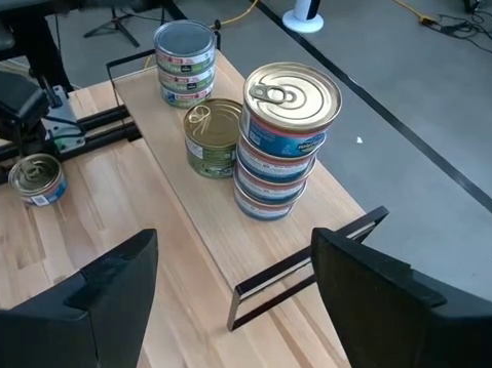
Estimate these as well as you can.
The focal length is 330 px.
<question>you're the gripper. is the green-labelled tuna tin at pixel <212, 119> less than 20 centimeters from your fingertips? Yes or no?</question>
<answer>No</answer>
